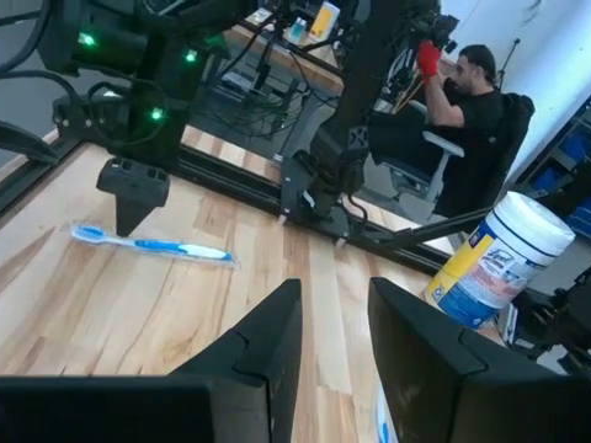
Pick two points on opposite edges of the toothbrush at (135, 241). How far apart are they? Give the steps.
Real span ~ 18.9 cm
Endpoints: (70, 231), (234, 258)
Span in the image = sqrt((234 - 70)**2 + (258 - 231)**2) = 166 px
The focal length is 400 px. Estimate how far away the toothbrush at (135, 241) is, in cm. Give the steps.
Depth = focal length * real span / span in the image = 400 * 18.9 / 166 = 45.5 cm
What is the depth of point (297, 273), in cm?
55.9
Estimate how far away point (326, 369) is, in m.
0.445
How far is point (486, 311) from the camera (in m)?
0.582
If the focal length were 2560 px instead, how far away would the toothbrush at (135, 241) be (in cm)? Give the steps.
Depth = focal length * real span / span in the image = 2560 * 18.9 / 166 = 291.5 cm
